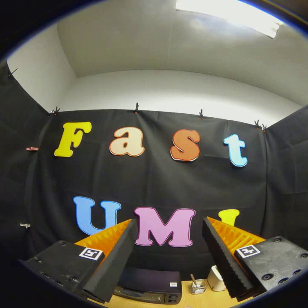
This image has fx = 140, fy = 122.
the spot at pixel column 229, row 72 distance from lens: 55.7in.
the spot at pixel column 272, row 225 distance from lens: 22.0in.
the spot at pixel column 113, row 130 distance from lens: 35.8in.
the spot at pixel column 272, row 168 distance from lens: 29.1in.
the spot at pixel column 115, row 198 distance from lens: 29.1in.
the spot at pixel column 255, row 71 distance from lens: 47.9in.
